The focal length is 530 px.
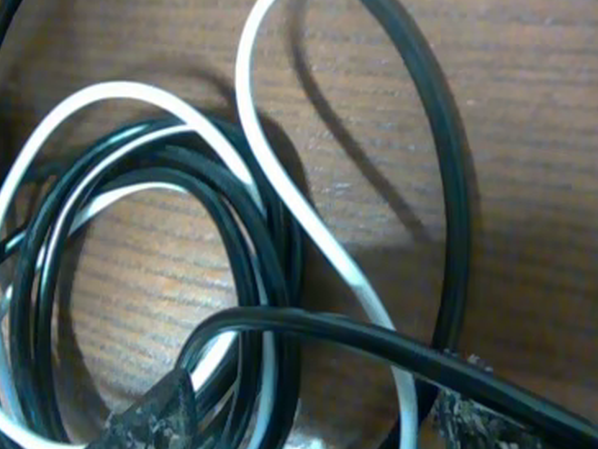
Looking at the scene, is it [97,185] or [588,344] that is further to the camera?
[97,185]

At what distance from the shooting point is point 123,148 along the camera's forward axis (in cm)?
12.5

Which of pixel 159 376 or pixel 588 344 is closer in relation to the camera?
pixel 588 344

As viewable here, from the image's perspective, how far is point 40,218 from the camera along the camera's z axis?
0.425ft

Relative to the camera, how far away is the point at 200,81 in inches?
5.03

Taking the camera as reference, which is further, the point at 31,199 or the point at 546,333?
the point at 31,199

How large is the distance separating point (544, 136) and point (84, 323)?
114mm

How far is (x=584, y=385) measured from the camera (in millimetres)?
94

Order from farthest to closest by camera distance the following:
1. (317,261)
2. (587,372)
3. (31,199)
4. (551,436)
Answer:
(31,199) > (317,261) > (587,372) > (551,436)

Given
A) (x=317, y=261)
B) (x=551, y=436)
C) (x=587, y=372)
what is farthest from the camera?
(x=317, y=261)

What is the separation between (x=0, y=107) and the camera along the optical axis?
0.150 metres

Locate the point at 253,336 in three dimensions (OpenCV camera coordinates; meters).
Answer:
(-0.009, 0.022, 0.103)

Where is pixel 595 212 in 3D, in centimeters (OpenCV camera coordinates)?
(5.4, -0.2, 9.6)

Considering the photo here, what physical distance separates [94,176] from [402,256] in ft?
0.244

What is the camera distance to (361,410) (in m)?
0.108

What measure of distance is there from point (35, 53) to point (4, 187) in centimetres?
4.0

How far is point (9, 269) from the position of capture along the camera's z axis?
5.59 inches

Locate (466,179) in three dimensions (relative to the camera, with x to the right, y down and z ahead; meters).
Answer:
(0.033, -0.009, 0.104)

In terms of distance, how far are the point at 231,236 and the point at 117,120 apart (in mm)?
50

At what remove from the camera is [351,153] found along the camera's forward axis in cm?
11.3

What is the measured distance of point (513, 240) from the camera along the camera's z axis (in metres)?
0.100

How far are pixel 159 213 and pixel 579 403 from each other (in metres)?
0.097

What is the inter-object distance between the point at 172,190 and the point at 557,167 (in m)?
0.084
